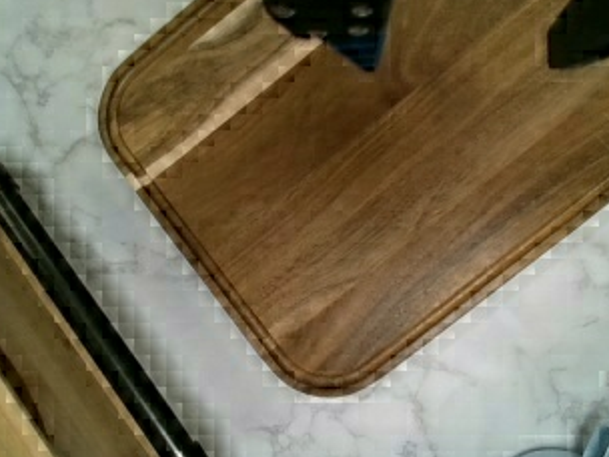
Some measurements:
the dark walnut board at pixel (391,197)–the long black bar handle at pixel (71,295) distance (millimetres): 225
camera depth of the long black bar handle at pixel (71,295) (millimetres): 403
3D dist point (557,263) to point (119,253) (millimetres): 333
